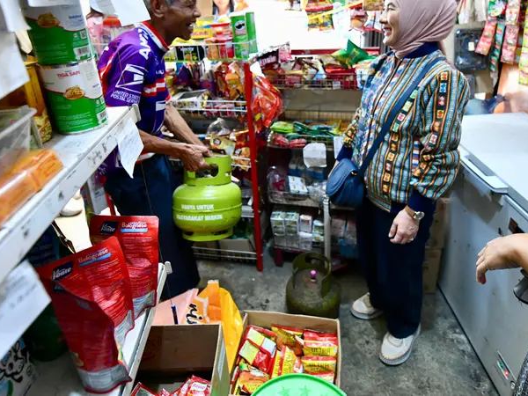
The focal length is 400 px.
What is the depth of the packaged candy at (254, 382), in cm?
171.6
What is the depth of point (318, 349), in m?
1.830
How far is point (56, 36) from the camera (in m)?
0.735
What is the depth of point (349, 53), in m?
2.357
